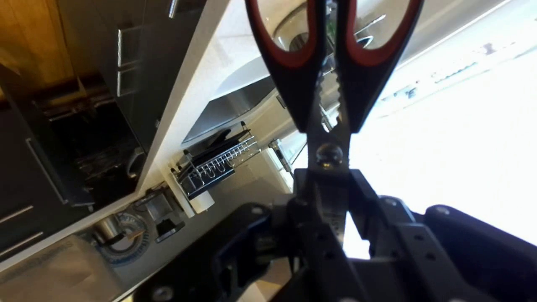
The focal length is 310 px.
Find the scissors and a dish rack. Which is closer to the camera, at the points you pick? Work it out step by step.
Scissors: at (364, 65), depth ~ 13.2 cm
Dish rack: at (198, 176), depth ~ 143.6 cm
Comparison: 13.2 < 143.6
Closer: scissors
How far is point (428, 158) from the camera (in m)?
1.05
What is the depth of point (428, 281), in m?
0.07
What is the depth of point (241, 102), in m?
1.42
